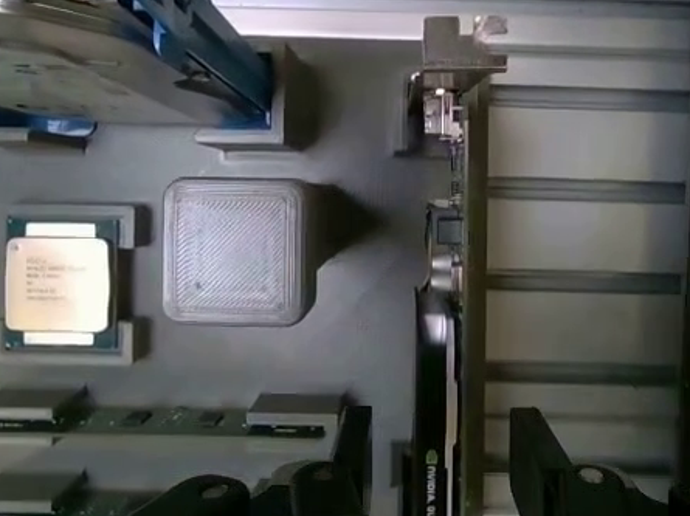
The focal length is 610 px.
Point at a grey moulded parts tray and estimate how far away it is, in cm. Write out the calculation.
Position in the image: (242, 237)
Endpoints: (241, 323), (245, 178)
Span in the image = √((245 − 241)² + (323 − 178)²) = 145 px
Physical span ≈ 2.8 cm
Distance from the camera = focal length × physical span ÷ span in the image = 610 × 2.8 ÷ 145 = 11.8 cm
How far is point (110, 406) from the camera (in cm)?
25.3
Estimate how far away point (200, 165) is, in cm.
25.5
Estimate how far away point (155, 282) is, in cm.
25.4
